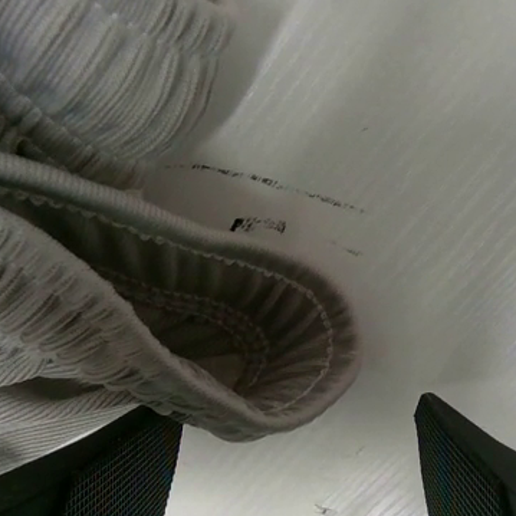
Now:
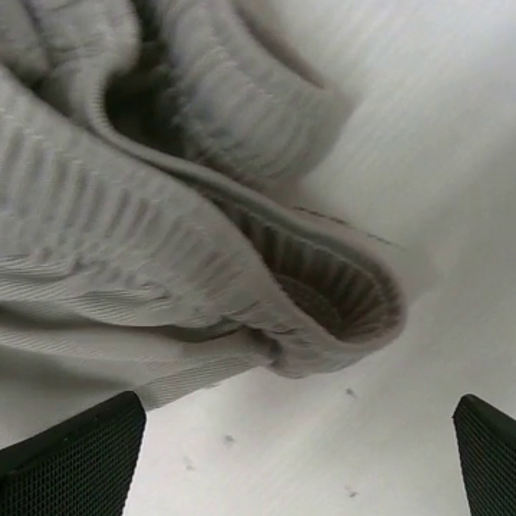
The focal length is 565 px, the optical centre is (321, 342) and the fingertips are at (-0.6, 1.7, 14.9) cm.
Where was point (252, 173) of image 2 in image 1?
[108, 153]
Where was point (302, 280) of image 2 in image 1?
[210, 297]
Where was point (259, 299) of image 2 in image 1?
[137, 367]
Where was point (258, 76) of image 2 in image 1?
out of view
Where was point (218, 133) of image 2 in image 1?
[32, 88]
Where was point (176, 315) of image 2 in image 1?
[22, 371]
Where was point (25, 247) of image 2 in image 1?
out of view
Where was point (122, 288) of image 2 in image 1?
out of view
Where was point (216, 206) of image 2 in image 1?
[43, 227]
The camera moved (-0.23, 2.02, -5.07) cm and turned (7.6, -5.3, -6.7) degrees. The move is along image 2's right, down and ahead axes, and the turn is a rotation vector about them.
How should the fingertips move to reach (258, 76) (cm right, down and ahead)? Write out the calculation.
Match in image 1: out of view, so can't triangulate
Depth by eye: about 13.0 cm
Right of the camera = (x - centre x) * depth / focal length = (258 - 321) * 13.0 / 565 = -1.4 cm
Down from the camera = (y - centre y) * depth / focal length = (76 - 342) * 13.0 / 565 = -6.1 cm
From the fingertips = (right, down, depth) - fingertips = (-1.4, -6.1, 13.0) - (-0.6, 1.7, 14.9) = (-0.8, -7.8, -1.9) cm
If I closed now, would that point be between the fingertips? no
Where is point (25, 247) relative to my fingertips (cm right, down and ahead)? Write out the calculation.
Match in image 1: out of view, so can't triangulate
Depth by eye: about 13.2 cm
Right of the camera = (x - centre x) * depth / focal length = (25 - 321) * 13.2 / 565 = -6.9 cm
Down from the camera = (y - centre y) * depth / focal length = (247 - 342) * 13.2 / 565 = -2.2 cm
From the fingertips = (right, down, depth) - fingertips = (-6.9, -2.2, 13.2) - (-0.6, 1.7, 14.9) = (-6.3, -3.9, -1.7) cm
If I closed now, would that point be between the fingertips? no
